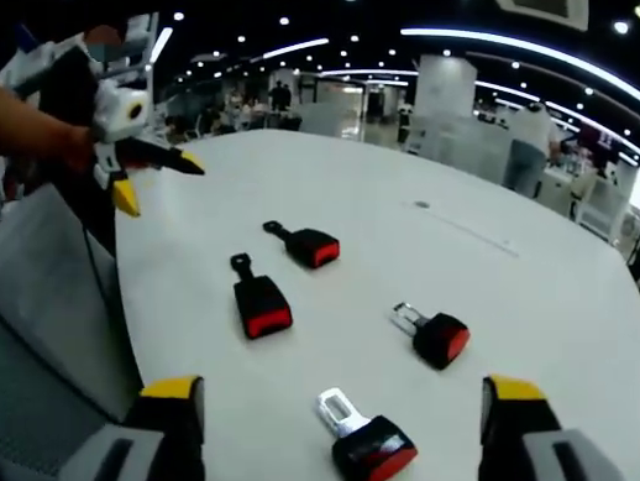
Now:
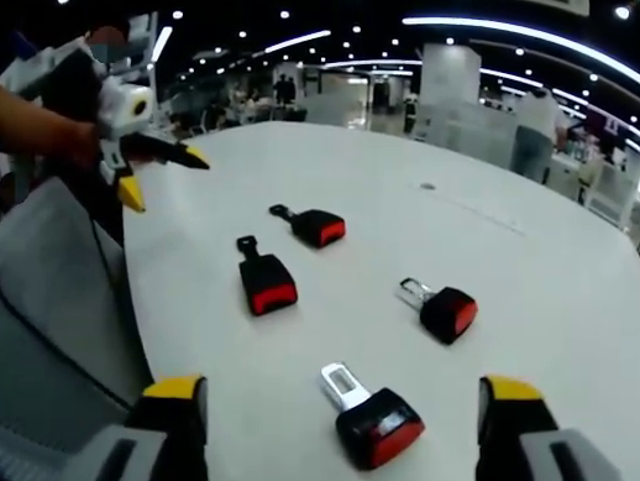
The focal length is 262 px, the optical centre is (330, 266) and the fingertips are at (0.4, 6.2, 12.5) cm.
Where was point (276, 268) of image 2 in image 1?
[270, 291]
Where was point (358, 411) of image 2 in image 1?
[354, 437]
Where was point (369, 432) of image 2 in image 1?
[364, 457]
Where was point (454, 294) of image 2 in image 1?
[447, 321]
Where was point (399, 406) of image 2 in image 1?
[394, 433]
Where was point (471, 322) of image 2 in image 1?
[463, 347]
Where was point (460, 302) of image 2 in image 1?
[452, 329]
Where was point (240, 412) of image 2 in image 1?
[237, 434]
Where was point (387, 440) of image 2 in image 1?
[381, 465]
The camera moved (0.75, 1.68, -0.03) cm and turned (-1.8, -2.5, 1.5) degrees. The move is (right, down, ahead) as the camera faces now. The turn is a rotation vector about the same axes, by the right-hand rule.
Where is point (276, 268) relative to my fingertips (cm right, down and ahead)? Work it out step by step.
In image 1: (270, 291)
Lens distortion: small
With the camera's turn undone = (270, 291) rotated by (1.8, 2.5, -1.5) degrees = (283, 284)
Shift in y = 284 - 268 = 16 px
Pixels from centre = 284 - 266 = 18 px
Depth = (focal length · move down - pixels from centre · move ahead) / shift = (262 · 1.68 - 18 · (-0.03)) / 16 = (440.16 - (-0.54)) / 16 = 440.7 / 16 = 27.5 cm
Right of the camera = (x - centre x) · depth / focal length = (276 - 330) · 27.5 / 262 = -5.7 cm
Down from the camera = (y - centre y) · depth / focal length = (268 - 266) · 27.5 / 262 = 0.2 cm
Offset = (right, down, depth) - fingertips = (-5.7, 0.2, 27.5) - (0.4, 6.2, 12.5) = (-6.1, -6.0, 15.0) cm
Between the fingers? no
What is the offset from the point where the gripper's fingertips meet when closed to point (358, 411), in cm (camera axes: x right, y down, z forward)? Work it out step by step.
In image 1: (354, 437)
Lens distortion: too large to triangulate
Depth ≈ 15.3 cm
Right of the camera ≈ 1.9 cm
Down from the camera ≈ 9.5 cm
Offset = (right, down, depth) - fingertips = (1.9, 9.5, 15.3) - (0.4, 6.2, 12.5) = (1.5, 3.3, 2.8) cm
Between the fingers? no
